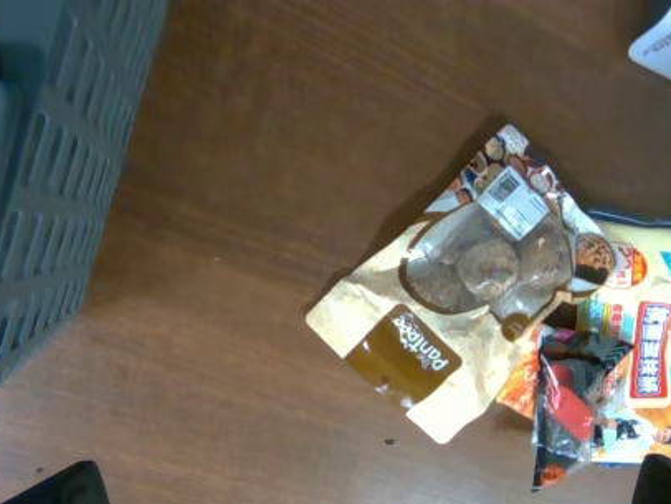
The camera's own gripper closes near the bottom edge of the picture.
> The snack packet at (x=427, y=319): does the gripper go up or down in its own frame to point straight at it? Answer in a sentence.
Move down.
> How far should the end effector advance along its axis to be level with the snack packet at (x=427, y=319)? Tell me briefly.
Approximately 29.6 cm.
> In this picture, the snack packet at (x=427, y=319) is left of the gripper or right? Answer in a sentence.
It's right for the snack packet at (x=427, y=319).
